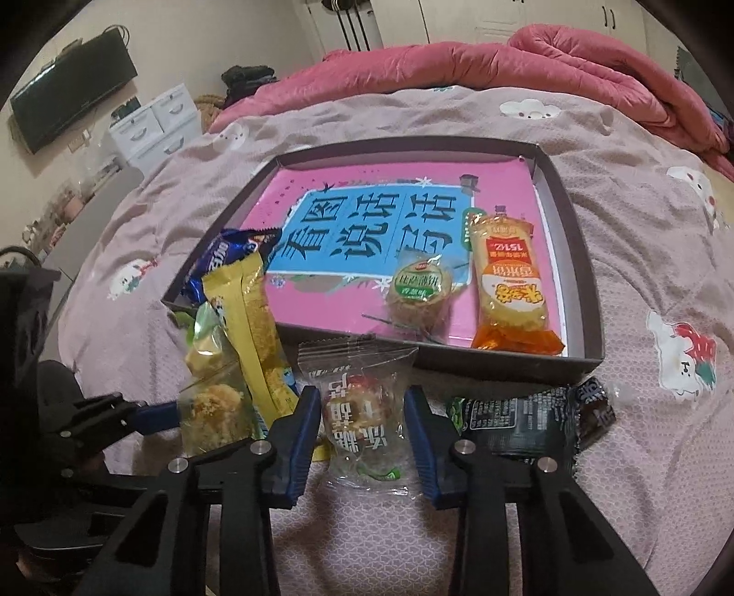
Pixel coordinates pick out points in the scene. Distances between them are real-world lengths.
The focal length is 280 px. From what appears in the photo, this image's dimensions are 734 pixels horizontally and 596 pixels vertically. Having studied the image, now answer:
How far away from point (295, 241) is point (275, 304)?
0.216 feet

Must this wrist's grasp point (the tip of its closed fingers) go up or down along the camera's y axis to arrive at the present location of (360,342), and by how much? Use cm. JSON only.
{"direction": "up", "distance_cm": 2.7}

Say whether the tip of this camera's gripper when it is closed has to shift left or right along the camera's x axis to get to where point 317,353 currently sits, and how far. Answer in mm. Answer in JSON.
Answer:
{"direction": "left", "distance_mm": 23}

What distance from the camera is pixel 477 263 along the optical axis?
0.144 m

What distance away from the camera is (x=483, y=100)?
29.2 centimetres

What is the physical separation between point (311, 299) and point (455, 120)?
1.004ft

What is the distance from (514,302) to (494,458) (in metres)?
0.081

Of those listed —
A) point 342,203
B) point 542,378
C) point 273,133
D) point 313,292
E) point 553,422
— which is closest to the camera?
point 553,422

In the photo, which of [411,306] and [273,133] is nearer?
[411,306]

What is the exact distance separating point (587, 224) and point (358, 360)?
20.6cm

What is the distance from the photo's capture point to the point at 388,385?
4.44 inches

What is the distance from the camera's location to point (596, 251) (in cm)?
15.2

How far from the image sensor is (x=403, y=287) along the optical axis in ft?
0.476

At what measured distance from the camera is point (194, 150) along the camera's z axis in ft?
1.436

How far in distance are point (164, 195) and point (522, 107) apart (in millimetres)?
628

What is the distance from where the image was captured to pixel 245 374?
0.410ft

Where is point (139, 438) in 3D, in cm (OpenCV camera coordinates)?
(-18.4, 9.6, 16.1)

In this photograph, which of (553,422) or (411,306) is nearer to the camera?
(553,422)

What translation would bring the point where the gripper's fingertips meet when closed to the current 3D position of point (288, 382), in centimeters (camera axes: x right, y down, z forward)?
(-4.0, -0.5, 0.9)

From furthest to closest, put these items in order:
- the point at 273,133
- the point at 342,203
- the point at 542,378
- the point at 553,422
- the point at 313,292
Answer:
1. the point at 273,133
2. the point at 342,203
3. the point at 313,292
4. the point at 542,378
5. the point at 553,422

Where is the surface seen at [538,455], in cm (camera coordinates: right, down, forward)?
(7.0, 5.4, 8.7)

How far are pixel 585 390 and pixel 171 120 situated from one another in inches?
70.60

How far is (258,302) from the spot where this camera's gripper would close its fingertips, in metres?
0.071

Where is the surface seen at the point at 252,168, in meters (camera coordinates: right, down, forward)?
(-0.164, -0.225, 0.348)

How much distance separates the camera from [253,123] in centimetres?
43.6

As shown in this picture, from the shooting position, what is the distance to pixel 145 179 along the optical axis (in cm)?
41.3
